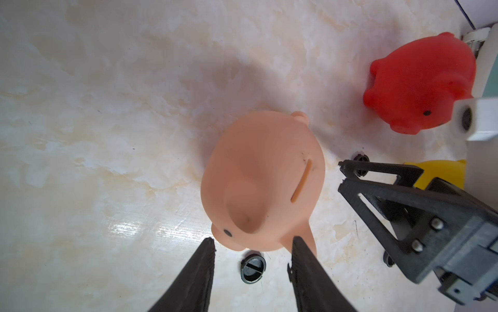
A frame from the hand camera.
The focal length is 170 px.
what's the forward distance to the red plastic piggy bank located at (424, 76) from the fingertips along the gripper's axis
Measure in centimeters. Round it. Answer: Approx. 16 cm
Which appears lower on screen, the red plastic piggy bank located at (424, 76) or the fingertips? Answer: The fingertips
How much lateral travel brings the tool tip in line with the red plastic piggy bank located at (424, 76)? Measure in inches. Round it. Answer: 8 in right
